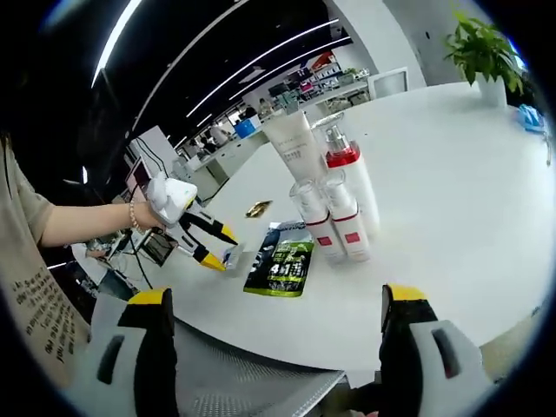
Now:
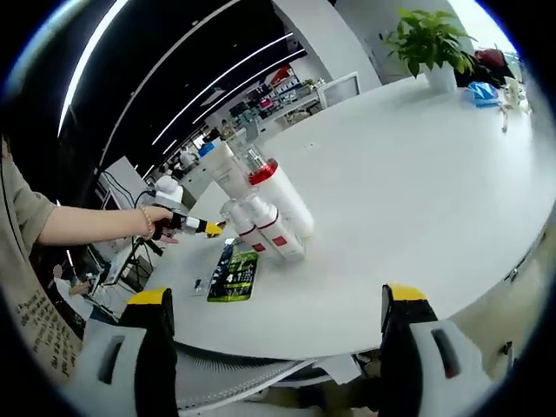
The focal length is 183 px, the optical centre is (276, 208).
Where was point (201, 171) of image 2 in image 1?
[235, 147]
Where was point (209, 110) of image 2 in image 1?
[248, 88]
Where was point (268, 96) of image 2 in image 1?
[309, 81]
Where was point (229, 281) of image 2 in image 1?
[274, 273]
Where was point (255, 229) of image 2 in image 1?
[328, 220]
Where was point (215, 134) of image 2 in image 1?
[252, 112]
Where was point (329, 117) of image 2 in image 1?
[380, 109]
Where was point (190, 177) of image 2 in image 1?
[223, 152]
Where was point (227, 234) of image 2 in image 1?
[271, 216]
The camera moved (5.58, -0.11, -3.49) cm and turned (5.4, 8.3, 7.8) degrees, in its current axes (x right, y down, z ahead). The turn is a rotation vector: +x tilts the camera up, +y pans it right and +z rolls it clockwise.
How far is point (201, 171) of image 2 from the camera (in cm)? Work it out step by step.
In image 1: (235, 147)
Lens distortion: too large to triangulate
Depth: about 279.9 cm
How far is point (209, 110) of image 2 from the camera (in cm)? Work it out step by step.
In image 1: (248, 88)
Lens distortion: too large to triangulate
Depth: about 486.9 cm
